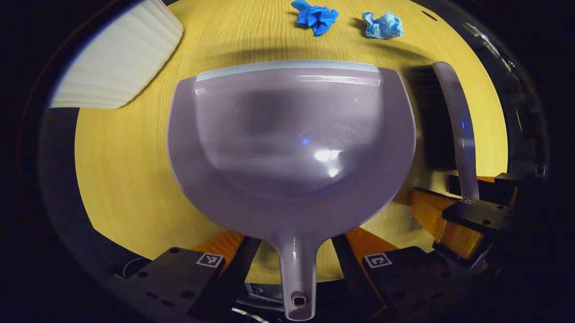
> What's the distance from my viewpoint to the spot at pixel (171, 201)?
0.162 m
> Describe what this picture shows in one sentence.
A wide-angle view of a light wooden table shows a purple dustpan between gripper fingers, a matching brush to its right, two crumpled blue pieces at the top and a white ribbed object at the upper left.
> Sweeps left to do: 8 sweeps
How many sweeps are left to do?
8 sweeps
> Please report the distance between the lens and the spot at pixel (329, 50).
0.146 m
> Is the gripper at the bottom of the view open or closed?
The gripper is open, with its two fingers spread apart.
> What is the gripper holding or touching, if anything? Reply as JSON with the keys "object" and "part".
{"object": "dustpan", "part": "handle"}
